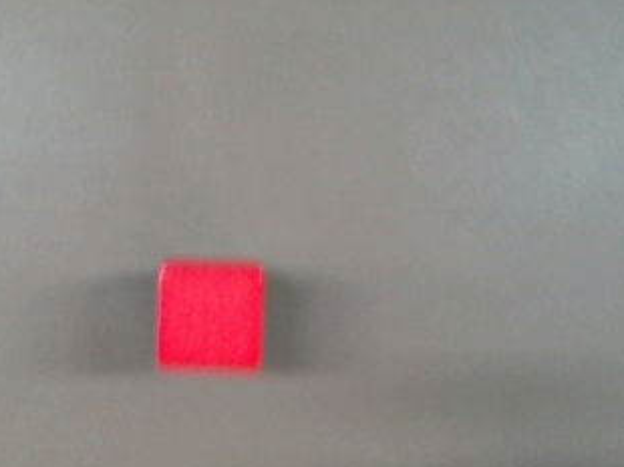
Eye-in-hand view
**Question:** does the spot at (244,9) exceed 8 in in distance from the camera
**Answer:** Yes.

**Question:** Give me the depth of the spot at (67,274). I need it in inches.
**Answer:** 17.3

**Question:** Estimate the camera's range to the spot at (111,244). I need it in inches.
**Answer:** 17.4

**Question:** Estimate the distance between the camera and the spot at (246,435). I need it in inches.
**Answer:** 17.9

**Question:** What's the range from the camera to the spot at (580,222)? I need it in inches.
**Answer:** 18.8

